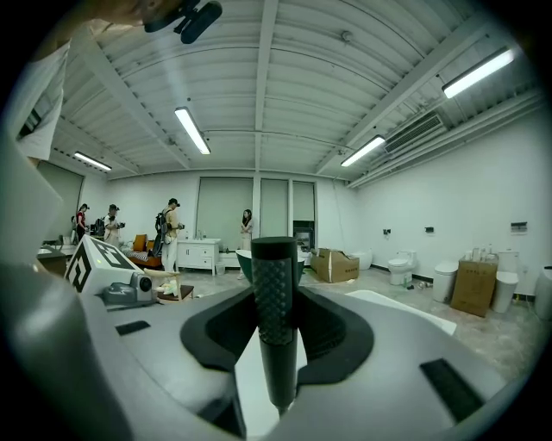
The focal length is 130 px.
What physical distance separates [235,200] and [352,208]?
11.945 feet

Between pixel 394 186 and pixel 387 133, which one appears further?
pixel 394 186

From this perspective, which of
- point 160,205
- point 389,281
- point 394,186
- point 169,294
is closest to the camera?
point 169,294

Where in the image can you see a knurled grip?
(276, 340)

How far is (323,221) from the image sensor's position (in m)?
3.710

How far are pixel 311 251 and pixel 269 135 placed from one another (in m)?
2.918

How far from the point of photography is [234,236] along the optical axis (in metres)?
3.439

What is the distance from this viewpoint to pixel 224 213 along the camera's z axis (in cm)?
342.8

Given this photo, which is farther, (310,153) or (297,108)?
(310,153)

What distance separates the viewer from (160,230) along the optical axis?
88.29 inches

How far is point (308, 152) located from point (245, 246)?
277.1 centimetres

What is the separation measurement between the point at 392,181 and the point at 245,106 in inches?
143.34

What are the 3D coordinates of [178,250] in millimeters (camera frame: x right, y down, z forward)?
(-2307, 689, 2560)

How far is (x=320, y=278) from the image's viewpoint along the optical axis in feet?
8.784

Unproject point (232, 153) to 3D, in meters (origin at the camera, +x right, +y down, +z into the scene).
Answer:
(-1.125, -1.650, 2.896)

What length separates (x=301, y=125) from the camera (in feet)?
6.604

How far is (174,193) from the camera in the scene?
3.142m

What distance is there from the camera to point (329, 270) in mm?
2430
